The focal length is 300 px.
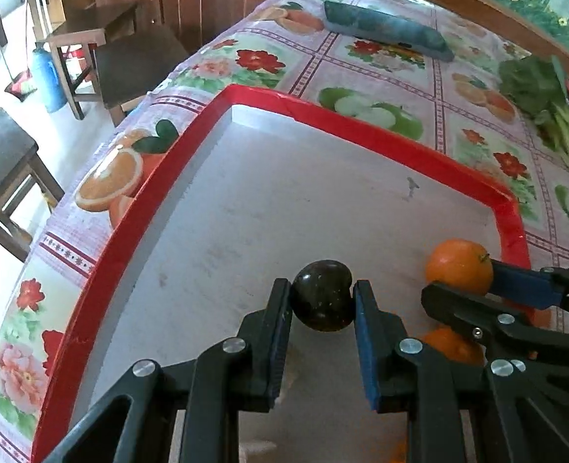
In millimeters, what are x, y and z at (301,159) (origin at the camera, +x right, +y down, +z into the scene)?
(10, -42, 175)

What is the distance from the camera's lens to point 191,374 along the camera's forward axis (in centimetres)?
7.6

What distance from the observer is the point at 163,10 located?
93.5cm

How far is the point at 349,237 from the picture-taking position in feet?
0.510

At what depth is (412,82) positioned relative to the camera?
24.1 centimetres

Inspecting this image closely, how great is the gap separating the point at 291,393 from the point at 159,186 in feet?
0.357

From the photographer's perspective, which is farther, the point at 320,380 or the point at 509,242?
the point at 509,242

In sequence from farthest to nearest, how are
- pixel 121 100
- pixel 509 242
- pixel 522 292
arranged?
pixel 121 100
pixel 509 242
pixel 522 292

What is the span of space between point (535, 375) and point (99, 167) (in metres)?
0.223

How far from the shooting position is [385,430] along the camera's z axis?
0.111m

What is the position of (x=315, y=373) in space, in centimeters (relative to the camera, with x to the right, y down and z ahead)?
(1.2, 6.2, 12.2)

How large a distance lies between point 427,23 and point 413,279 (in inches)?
15.29

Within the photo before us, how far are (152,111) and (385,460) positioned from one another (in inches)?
9.42

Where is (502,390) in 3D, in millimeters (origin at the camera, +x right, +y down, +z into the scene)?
(51, 41, 52)

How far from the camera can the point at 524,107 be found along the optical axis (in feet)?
0.808

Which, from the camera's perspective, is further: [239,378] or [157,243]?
[157,243]

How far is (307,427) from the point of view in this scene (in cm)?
11.0

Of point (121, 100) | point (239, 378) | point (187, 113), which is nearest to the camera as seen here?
point (239, 378)

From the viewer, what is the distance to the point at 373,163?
0.174 m

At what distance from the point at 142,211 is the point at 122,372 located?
0.073 meters

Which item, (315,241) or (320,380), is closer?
(320,380)

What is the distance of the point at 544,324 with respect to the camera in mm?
142

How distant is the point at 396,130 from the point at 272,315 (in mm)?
171
